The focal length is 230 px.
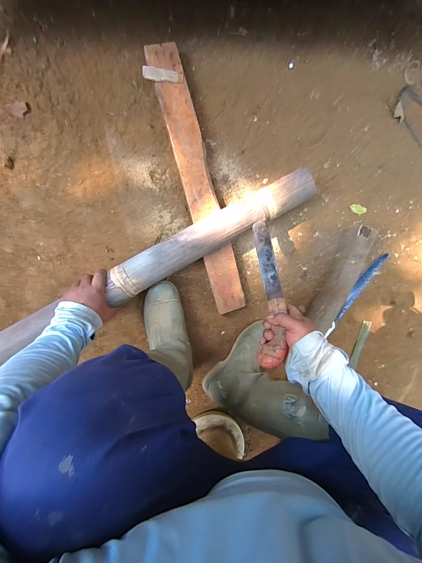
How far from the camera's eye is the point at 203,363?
2.214 feet

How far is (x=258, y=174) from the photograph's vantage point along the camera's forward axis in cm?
67.2

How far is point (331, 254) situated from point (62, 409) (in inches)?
29.02

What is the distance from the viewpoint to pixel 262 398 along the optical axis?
0.496 metres

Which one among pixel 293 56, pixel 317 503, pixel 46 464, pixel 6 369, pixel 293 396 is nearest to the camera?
pixel 46 464

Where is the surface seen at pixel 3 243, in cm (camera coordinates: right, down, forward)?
(-51.9, -9.5, 56.3)

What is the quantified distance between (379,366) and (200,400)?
2.161 ft

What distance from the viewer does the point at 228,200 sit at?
2.148 ft

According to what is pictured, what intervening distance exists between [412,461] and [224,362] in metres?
0.418

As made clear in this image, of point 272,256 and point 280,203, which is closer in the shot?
point 272,256

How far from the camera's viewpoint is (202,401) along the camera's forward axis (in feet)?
2.207

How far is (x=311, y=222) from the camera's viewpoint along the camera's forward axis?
688mm

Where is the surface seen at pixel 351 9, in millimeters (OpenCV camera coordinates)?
(444, -863, 714)

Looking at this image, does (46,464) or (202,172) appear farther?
(202,172)

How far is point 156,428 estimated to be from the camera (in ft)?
0.735

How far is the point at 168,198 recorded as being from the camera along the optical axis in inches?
24.73

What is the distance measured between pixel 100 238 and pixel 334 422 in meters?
0.636

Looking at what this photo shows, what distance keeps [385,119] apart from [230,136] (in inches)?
21.17

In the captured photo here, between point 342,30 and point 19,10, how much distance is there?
2.990ft

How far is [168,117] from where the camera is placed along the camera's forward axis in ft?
1.936

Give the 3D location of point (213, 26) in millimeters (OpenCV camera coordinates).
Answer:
(7, -725, 639)

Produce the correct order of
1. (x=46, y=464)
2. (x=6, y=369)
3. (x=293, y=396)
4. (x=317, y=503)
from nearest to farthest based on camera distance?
(x=46, y=464) → (x=317, y=503) → (x=6, y=369) → (x=293, y=396)

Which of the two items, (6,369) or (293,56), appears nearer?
(6,369)
